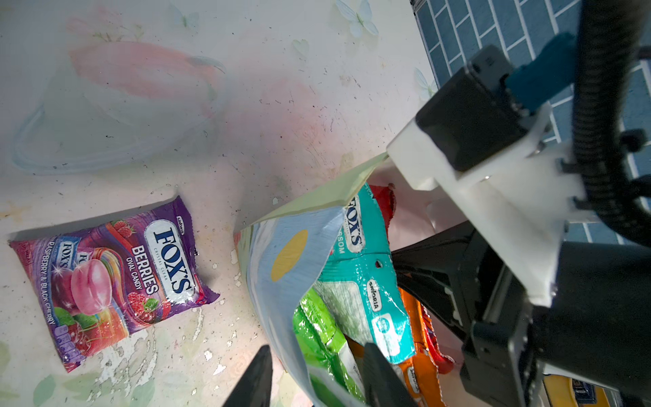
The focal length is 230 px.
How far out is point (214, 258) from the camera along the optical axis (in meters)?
0.321

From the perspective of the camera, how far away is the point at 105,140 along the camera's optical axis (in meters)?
0.283

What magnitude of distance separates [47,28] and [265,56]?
26.4cm

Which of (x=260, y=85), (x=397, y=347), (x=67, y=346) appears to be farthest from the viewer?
(x=260, y=85)

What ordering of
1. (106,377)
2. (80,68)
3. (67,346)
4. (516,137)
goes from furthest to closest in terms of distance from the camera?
1. (80,68)
2. (106,377)
3. (67,346)
4. (516,137)

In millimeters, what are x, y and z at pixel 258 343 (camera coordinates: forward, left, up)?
(333, 87, -171)

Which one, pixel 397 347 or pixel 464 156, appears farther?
pixel 397 347

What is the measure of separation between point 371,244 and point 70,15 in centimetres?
44.5

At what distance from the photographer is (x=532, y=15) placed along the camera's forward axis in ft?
1.599

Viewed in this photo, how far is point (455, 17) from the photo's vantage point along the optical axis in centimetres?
59.5

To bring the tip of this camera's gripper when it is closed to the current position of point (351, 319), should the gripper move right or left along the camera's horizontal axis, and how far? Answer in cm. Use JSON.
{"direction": "right", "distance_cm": 2.3}

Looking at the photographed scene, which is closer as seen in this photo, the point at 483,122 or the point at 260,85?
the point at 483,122

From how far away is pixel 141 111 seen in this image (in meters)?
0.304

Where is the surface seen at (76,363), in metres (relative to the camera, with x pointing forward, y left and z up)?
(0.239, 0.255, -0.143)

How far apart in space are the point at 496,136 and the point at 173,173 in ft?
1.148

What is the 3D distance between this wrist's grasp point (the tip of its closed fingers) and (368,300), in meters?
0.066

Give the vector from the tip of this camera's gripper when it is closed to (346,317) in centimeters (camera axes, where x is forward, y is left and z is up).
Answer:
(6.4, -2.0, -1.5)

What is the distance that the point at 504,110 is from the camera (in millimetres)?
71

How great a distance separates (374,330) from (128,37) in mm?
447

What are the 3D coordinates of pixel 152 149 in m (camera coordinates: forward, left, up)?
(0.304, 0.220, 0.087)

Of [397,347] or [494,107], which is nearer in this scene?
[494,107]

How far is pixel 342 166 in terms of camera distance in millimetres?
435

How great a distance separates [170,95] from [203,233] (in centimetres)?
19.0

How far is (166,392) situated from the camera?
0.921 feet

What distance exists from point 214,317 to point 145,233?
5.26 inches

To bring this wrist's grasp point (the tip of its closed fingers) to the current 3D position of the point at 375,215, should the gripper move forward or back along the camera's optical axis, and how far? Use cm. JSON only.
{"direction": "forward", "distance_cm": 7.0}

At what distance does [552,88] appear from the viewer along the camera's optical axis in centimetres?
6.5
